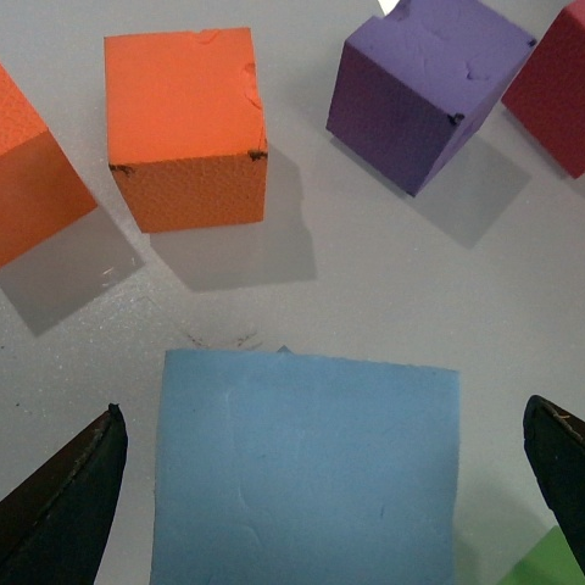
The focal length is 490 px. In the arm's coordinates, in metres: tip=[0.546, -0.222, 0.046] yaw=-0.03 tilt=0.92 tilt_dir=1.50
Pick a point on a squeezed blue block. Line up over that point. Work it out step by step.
Squeezed blue block: pixel (307, 468)
Where the gripper would land: (310, 401)
Error right in the picture ≈ -0.003 m
Error up in the picture ≈ -0.014 m
Picture right, in the arm's axes = (cos(yaw), sin(yaw)) = (cos(-0.03), sin(-0.03)) = (1.000, -0.030)
Picture up, in the arm's axes = (-sin(yaw), cos(yaw)) = (0.030, 1.000)
Move = error right × picture right + error up × picture up = -0.003 × (1.000, -0.030) + (-0.014) × (0.030, 1.000) = (-0.003, -0.014) m
Goal = tip + move = (0.546, -0.222) + (-0.003, -0.014) = (0.543, -0.236) m
Length of the move = √((-0.003)² + (-0.014)²) = 0.014 m
Already lined up (within 0.02 m)? 0.014 < 0.02, so yes
